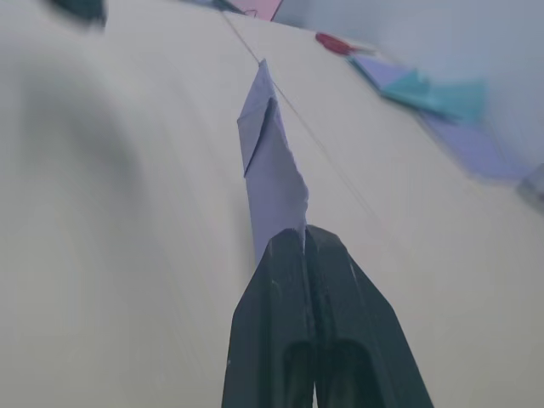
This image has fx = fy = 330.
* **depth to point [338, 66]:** 23 in.
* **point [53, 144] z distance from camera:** 9 in.
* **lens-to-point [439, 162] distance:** 18 in.
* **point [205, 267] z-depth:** 8 in.
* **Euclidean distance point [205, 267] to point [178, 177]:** 3 in.
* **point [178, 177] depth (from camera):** 10 in.
